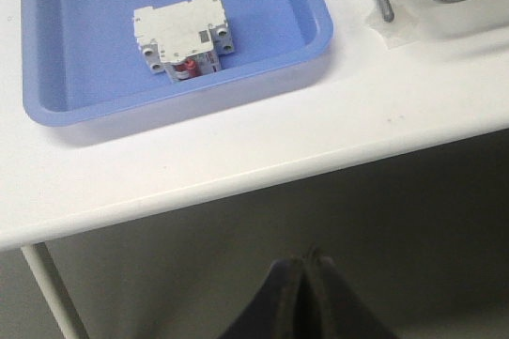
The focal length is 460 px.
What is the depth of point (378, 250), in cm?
111.0
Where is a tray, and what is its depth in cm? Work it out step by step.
Location: (84, 67)
Edges: (23, 52), (321, 52)
Size in pixels = 321 - 23 = 298 px
Physical size ≈ 25.6 cm
Depth = focal length * physical size / size in pixels = 460 * 25.6 / 298 = 39.5 cm
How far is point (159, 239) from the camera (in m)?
1.18
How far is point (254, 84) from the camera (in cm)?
39.6
